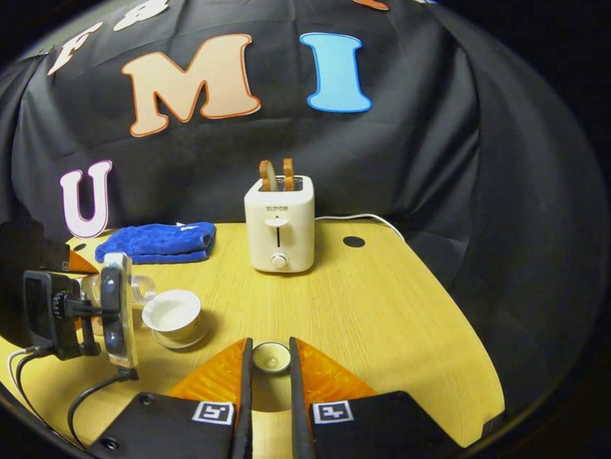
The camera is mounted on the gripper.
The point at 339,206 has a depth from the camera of 63.0 centimeters.
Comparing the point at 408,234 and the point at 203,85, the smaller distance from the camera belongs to the point at 203,85.
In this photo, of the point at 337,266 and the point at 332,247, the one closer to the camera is the point at 337,266.
